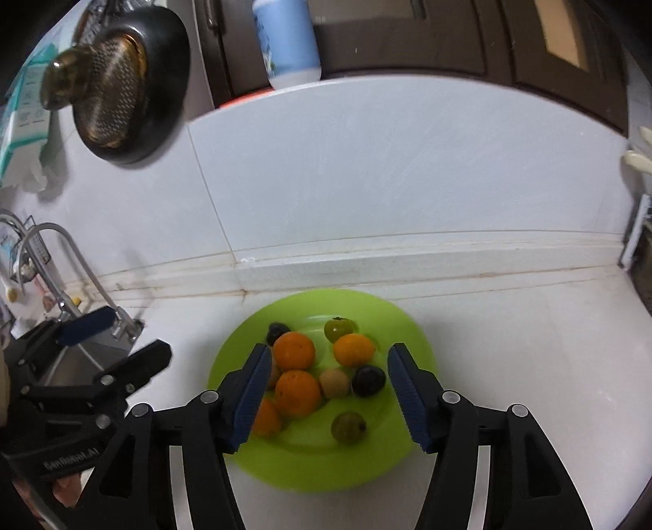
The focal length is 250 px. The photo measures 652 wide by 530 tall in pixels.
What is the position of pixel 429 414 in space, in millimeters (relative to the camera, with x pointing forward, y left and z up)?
(68, -32, -43)

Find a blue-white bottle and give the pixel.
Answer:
[289,41]

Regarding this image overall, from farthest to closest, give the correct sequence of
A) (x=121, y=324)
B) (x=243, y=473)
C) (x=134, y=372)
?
(x=121, y=324), (x=243, y=473), (x=134, y=372)

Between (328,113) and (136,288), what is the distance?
445 mm

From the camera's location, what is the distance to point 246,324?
276 millimetres

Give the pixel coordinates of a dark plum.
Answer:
(278, 329)

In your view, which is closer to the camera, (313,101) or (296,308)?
(313,101)

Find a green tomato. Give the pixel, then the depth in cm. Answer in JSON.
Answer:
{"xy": [340, 328], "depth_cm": 24.4}

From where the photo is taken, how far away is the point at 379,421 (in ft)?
0.594

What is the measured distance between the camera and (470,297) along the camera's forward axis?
278 mm

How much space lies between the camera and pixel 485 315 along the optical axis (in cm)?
25.2

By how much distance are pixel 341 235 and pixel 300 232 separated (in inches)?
1.99

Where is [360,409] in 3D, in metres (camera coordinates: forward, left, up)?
(0.196, -0.027, -0.112)

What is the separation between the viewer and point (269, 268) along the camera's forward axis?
0.322m

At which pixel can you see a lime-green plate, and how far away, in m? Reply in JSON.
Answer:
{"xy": [326, 465], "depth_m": 0.155}

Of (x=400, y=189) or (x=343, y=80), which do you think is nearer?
(x=343, y=80)

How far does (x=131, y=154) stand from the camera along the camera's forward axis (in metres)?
0.211

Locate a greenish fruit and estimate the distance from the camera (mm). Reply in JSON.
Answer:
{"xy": [347, 426], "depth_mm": 166}

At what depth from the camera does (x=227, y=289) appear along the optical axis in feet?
1.161

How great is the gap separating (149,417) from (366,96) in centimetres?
27.5

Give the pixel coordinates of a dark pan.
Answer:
(118,86)

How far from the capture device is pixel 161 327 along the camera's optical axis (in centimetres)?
32.4

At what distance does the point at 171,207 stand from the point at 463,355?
39.8 centimetres
